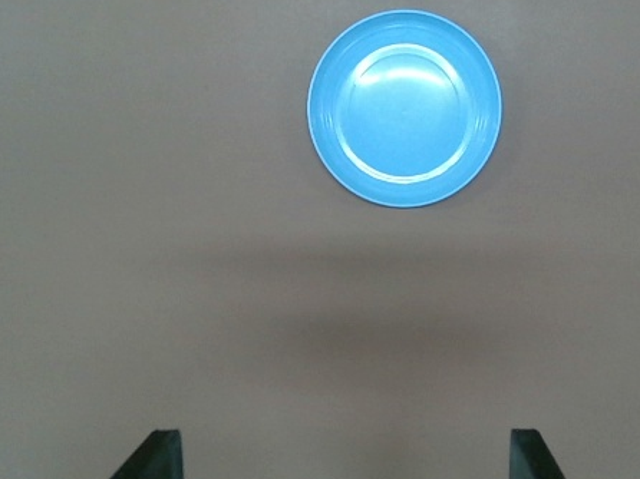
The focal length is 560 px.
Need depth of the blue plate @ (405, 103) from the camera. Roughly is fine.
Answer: Approximately 58 cm.
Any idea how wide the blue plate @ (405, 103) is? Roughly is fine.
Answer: The blue plate @ (405, 103): about 20 cm.
